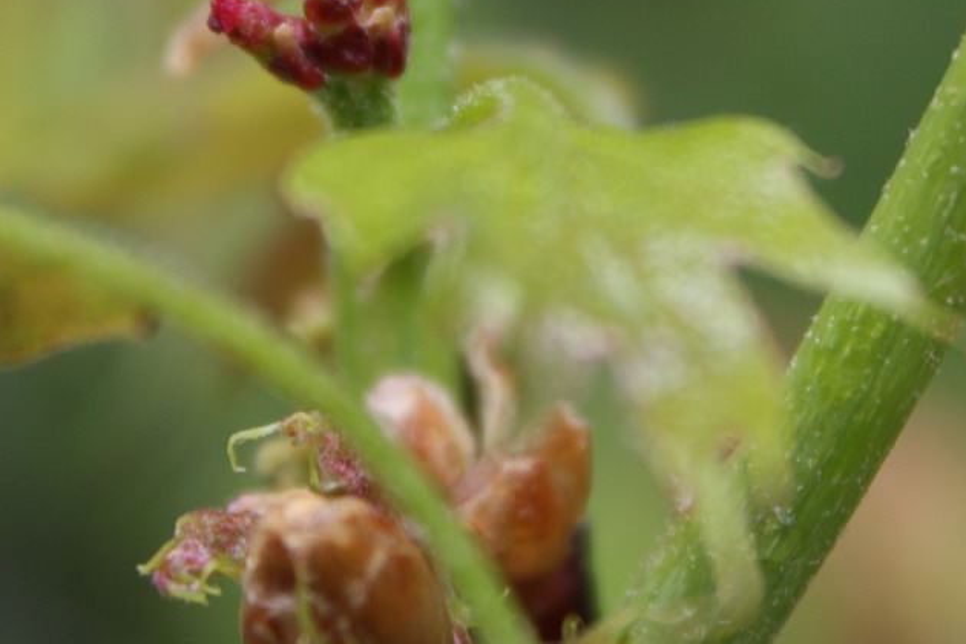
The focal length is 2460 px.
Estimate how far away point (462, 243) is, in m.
0.05
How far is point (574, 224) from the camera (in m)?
0.05
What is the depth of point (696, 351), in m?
0.04
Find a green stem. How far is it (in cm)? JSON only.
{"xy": [358, 103], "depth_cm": 5.4}
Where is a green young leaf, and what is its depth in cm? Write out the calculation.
Position in the image: (618, 267)
Endpoints: (342, 138), (917, 318)
Span in the image = √((917 - 342)² + (318 - 138)²) = 603 px
True span ≈ 1.1 cm
Distance = focal length × true span / span in the image = 2460 × 1.1 / 603 = 4.5 cm
